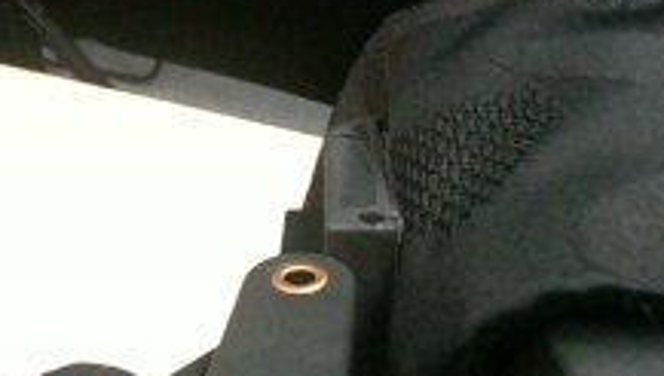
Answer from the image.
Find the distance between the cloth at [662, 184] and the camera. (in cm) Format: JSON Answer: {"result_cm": 7.3}
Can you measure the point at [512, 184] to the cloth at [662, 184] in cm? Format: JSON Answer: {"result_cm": 1.6}
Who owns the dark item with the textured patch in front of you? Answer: Can't tell from the photo
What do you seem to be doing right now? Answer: Handling a dark fabric item
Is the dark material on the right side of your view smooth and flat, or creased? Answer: Creased
